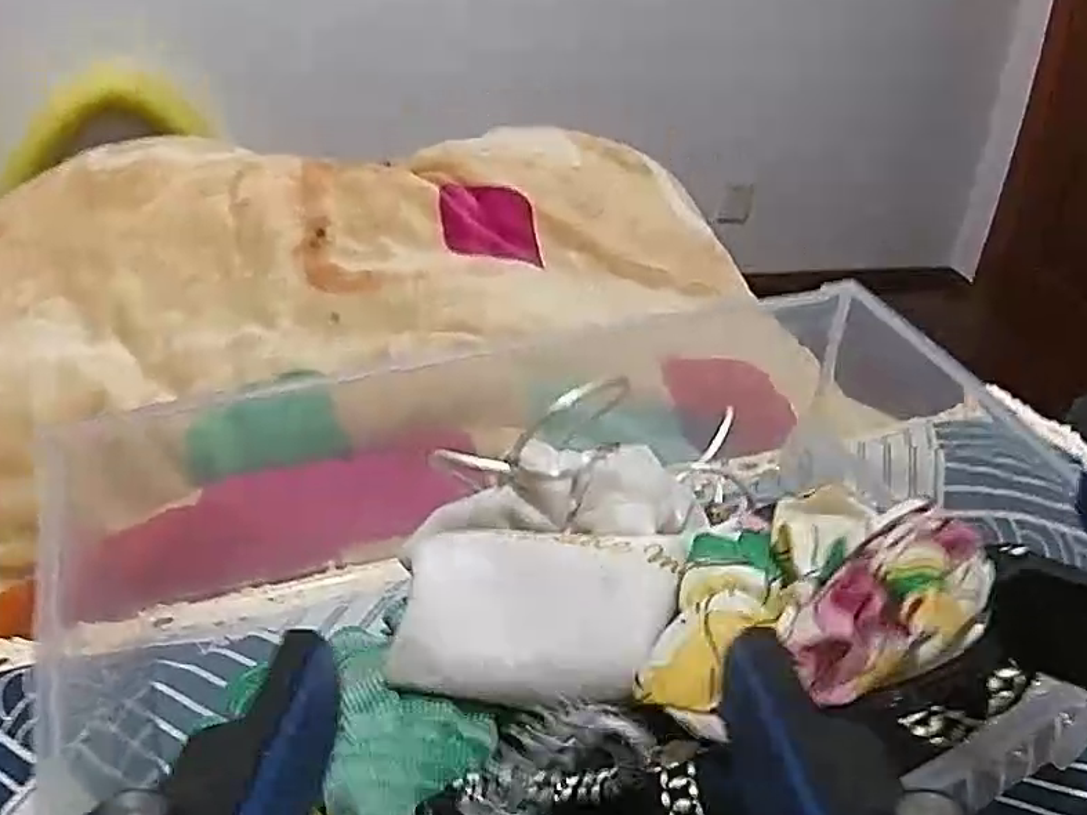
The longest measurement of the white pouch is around 5.6 cm.
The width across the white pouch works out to 3.8 cm.
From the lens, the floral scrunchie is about 15.1 cm away.
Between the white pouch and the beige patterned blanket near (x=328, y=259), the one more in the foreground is the white pouch.
